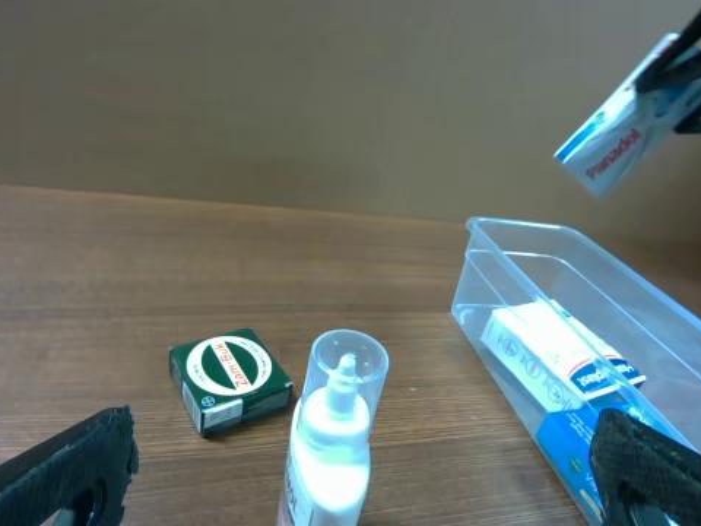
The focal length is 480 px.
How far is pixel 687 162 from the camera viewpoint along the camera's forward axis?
0.737 metres

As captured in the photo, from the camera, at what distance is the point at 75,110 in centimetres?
51.4

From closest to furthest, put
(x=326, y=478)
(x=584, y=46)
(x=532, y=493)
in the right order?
1. (x=326, y=478)
2. (x=532, y=493)
3. (x=584, y=46)

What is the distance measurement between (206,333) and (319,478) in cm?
23.2

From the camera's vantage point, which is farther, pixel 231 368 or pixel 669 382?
pixel 669 382

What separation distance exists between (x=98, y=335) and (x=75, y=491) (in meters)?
0.318

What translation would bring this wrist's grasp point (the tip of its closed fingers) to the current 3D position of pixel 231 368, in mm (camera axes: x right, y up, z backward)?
(-82, -38, -228)

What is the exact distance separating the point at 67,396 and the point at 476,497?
0.270 metres

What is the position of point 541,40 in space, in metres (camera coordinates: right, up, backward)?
(0.237, 0.277, -0.579)

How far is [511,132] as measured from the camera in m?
0.640

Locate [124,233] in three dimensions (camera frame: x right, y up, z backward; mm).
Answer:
(-233, 31, -497)

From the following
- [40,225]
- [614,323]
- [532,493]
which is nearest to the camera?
[532,493]

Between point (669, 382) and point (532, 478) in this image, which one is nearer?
point (532, 478)

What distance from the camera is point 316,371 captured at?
17.7 cm

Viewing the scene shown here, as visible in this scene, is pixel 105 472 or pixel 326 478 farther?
pixel 326 478

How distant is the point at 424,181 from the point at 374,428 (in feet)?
1.325

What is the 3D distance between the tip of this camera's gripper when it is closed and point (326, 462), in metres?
0.095

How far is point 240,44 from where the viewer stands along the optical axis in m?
0.513

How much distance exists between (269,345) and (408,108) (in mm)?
359

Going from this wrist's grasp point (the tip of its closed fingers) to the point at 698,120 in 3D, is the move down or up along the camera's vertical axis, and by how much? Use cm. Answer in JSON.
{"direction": "up", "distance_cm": 14.3}

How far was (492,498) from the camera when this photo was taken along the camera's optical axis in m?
0.298

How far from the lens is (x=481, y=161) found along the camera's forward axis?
656 millimetres

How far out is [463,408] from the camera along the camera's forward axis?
36.5 cm

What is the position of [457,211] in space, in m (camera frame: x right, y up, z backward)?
(0.158, 0.076, -0.692)

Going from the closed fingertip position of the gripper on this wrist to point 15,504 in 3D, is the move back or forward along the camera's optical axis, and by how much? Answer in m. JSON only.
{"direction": "back", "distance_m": 0.029}

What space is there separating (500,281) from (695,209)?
63.3cm

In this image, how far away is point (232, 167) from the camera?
58.4cm
